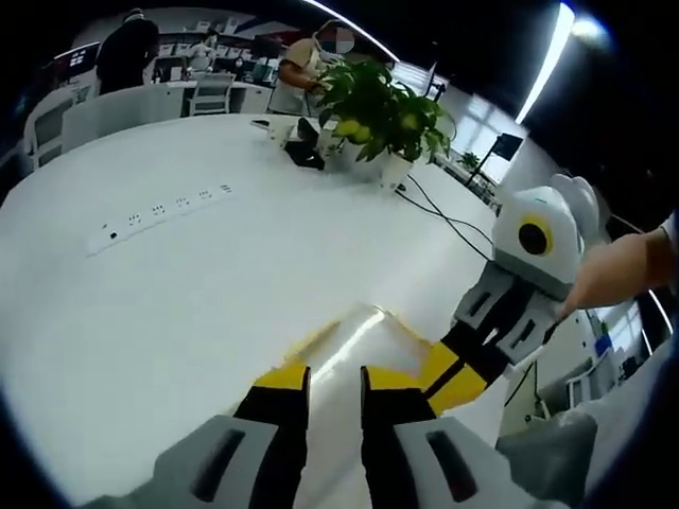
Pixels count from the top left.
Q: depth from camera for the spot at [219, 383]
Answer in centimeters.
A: The spot at [219, 383] sits 15.5 centimeters from the camera.
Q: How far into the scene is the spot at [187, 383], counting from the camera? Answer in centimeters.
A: In camera coordinates, the spot at [187, 383] has a depth of 14.1 centimeters.
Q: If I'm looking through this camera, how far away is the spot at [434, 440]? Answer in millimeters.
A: The depth of the spot at [434, 440] is 45 millimeters.
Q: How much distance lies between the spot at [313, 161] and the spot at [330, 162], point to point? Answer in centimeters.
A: The segment joining the spot at [313, 161] and the spot at [330, 162] has a length of 8.2 centimeters.
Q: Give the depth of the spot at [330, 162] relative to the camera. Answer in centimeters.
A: Looking through the camera, the spot at [330, 162] is about 59.1 centimeters away.
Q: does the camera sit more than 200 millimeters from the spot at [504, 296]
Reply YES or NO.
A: NO.
